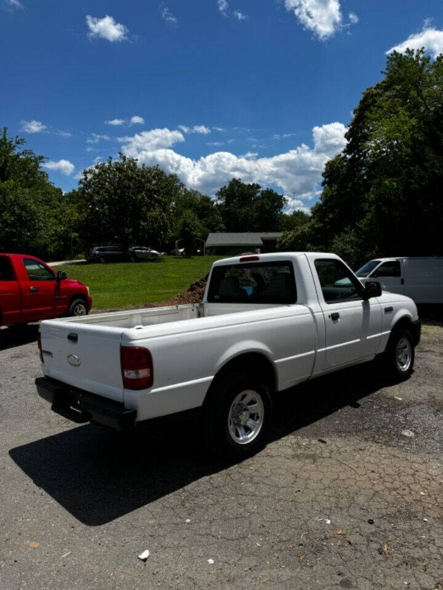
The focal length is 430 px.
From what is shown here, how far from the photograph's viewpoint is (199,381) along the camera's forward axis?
3439 millimetres

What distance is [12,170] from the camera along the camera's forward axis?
39.4 metres

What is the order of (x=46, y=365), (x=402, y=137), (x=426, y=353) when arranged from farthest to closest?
(x=402, y=137) > (x=426, y=353) > (x=46, y=365)

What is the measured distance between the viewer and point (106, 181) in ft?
141

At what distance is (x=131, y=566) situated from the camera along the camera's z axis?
8.45ft

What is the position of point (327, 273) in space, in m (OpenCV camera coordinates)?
(1.22, -0.25, 4.98)

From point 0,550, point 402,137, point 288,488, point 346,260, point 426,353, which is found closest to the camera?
point 0,550

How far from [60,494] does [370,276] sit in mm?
11756

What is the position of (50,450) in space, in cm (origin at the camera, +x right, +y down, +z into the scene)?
(-167, 153, 423)

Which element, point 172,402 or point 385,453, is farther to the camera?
point 385,453

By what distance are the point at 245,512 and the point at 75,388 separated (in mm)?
1769

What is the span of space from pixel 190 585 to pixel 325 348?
2.76 metres

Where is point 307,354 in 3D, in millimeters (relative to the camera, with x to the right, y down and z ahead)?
(874, 611, 4395)

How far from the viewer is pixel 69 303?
1051 centimetres

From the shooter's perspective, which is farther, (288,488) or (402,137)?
(402,137)

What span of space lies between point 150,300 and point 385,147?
11.6 meters

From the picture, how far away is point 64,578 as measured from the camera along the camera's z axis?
2.49 meters

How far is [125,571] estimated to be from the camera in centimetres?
254

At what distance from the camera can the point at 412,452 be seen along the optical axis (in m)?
4.01

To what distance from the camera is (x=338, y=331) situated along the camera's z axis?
4.80 m

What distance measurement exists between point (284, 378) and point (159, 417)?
144 cm

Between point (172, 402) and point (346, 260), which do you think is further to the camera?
point (346, 260)

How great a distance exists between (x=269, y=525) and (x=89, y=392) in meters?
1.74
